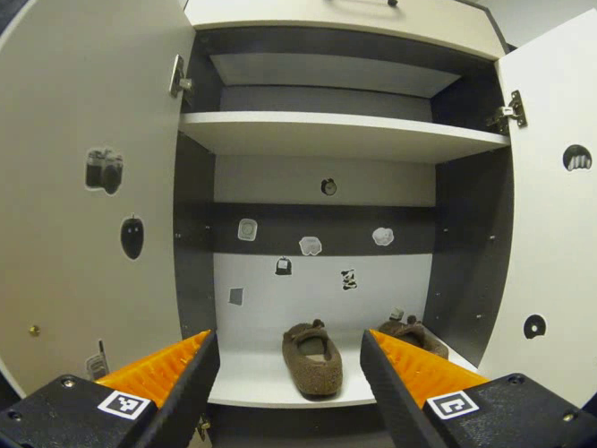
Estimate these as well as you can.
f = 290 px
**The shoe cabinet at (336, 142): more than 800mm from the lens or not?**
No

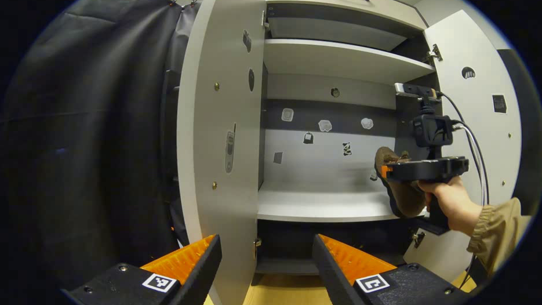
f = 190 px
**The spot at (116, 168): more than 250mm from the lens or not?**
Yes

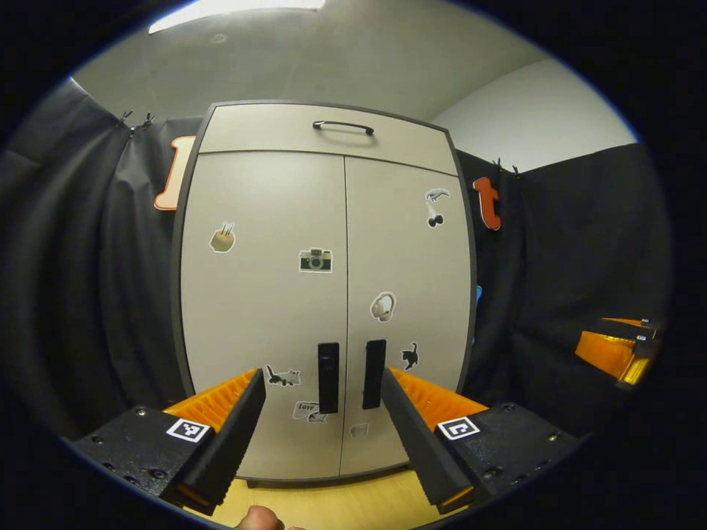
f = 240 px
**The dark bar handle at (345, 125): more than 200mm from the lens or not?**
Yes

